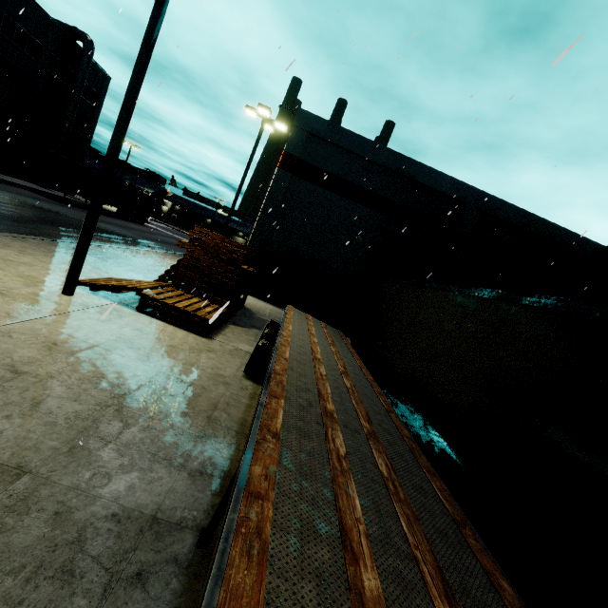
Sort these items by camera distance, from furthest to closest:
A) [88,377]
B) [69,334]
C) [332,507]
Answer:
[69,334], [88,377], [332,507]

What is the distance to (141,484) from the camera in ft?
10.6

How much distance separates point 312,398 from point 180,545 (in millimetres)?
1836

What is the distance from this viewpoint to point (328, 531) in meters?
1.81

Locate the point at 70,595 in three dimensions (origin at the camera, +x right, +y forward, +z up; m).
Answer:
(-1.66, 2.17, -2.07)

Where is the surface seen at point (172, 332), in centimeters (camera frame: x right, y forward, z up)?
(-335, 774, -71)

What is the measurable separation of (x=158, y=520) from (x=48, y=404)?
214 centimetres

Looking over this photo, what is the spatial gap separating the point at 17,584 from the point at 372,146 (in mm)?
19672

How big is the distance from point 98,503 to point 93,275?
8.75 m

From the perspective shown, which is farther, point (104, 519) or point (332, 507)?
point (104, 519)

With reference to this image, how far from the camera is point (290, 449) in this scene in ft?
7.87

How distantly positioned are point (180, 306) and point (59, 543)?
20.4 ft

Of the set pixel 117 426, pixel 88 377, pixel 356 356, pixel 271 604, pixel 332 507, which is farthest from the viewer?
pixel 356 356

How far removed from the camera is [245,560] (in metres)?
1.39

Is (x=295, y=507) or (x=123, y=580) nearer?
(x=295, y=507)

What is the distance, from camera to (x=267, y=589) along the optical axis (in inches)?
52.3

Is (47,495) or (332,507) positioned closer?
(332,507)

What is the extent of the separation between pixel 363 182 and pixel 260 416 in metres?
17.6

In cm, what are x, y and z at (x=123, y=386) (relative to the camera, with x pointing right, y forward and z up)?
(-282, 476, -129)

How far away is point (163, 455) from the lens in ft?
12.3

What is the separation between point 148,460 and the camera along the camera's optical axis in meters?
3.58

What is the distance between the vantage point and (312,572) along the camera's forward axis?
1.51m

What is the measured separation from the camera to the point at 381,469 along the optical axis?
279cm
